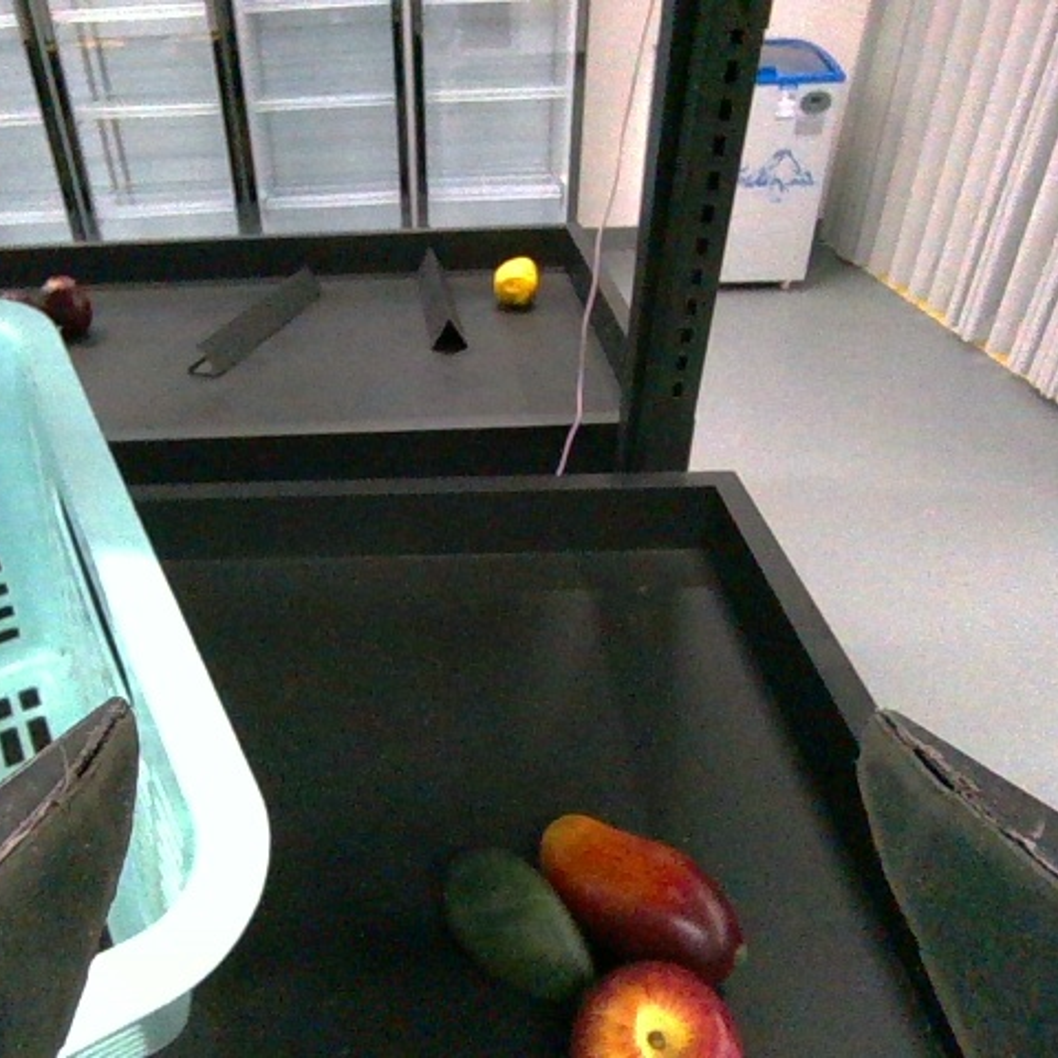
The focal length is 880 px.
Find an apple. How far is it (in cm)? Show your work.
Position in the image: (651, 1017)
Edges: (580, 1009), (726, 1009)
Size in pixels = 726 − 580 = 146 px
Real size ≈ 6.8 cm
Distance = focal length × real size ÷ size in pixels = 880 × 6.8 ÷ 146 = 41.0 cm
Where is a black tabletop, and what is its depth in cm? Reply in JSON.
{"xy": [492, 664], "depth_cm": 72.6}
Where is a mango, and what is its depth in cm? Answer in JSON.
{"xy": [644, 893], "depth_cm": 48.3}
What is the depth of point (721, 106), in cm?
63.7
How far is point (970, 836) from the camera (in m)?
0.081
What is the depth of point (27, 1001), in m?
0.078
